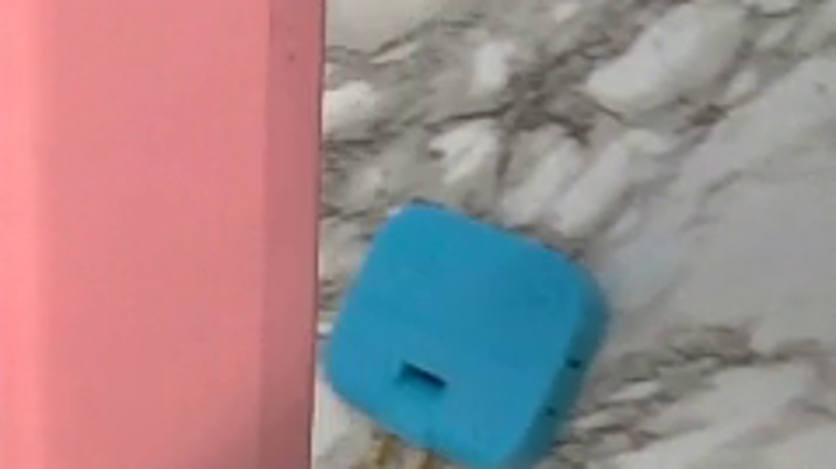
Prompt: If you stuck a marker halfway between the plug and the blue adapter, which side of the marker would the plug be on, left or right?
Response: Left

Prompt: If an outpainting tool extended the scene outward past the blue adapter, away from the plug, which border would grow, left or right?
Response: Right

